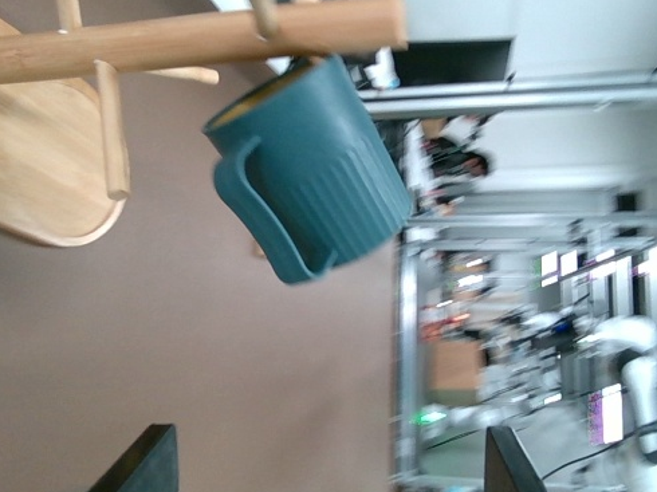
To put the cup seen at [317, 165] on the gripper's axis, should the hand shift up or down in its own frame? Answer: To aim directly at the cup seen at [317, 165], the end effector must shift, in its own frame, up.
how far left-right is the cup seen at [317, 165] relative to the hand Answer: 1.3 cm to the left, approximately.
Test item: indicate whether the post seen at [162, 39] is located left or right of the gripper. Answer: My answer: left.
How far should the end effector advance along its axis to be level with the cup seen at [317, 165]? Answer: 8.1 cm.
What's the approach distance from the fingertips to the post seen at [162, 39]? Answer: About 10.2 cm along the axis.
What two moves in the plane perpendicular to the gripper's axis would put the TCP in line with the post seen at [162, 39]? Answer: Move the gripper 9.0 cm to the left and 15.1 cm up.
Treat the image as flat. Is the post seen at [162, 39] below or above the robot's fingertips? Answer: The post seen at [162, 39] appears above the robot's fingertips in the image.
